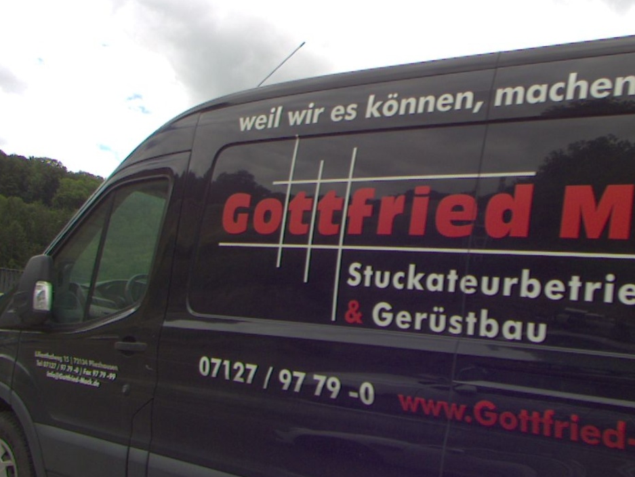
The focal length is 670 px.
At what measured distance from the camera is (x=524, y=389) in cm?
207

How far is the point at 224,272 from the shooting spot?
9.94ft

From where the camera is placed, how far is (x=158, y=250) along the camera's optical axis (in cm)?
324

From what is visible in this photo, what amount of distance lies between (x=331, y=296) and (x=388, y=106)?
727 millimetres

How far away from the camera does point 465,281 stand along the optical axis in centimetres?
223

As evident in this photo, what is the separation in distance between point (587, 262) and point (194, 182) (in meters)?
1.81

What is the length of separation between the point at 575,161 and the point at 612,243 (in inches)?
11.0

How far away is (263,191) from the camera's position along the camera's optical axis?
2.83m

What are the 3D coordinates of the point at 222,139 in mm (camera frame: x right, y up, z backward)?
(-403, 404, -3030)

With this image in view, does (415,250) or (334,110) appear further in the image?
(334,110)

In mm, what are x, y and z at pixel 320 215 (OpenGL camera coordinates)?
(15, 83, -2589)

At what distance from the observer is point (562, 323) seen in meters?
1.97

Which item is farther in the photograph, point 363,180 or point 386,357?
point 363,180

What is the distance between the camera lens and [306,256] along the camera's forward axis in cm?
257

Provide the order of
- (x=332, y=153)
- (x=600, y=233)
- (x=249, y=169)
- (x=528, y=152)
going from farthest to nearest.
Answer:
(x=249, y=169) → (x=332, y=153) → (x=528, y=152) → (x=600, y=233)

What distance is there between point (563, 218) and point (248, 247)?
4.50ft

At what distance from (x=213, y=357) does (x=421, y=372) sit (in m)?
1.03

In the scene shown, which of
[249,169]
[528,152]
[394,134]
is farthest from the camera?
[249,169]

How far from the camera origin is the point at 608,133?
2084 millimetres

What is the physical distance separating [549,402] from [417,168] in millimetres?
908

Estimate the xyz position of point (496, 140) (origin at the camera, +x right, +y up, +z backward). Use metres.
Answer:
(0.61, 0.32, -2.26)

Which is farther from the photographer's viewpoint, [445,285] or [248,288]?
[248,288]

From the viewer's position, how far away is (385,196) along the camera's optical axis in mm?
2461
